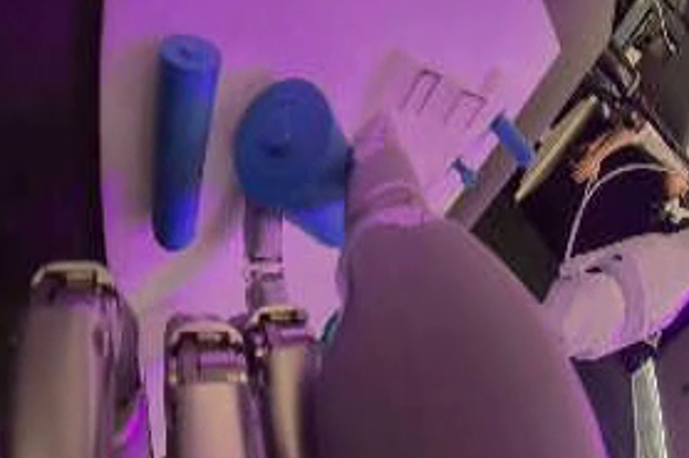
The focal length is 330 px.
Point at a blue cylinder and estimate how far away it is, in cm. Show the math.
Position in the image: (184, 139)
Edge pixels: (173, 251), (191, 39)
Size in pixels = sqrt((191 - 173)^2 + (251 - 39)^2) = 213 px
True size ≈ 4.9 cm
Depth = focal length * true size / size in pixels = 330 * 4.9 / 213 = 7.6 cm
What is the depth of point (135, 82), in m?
0.067
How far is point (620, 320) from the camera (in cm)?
31.6
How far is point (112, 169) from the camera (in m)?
0.078
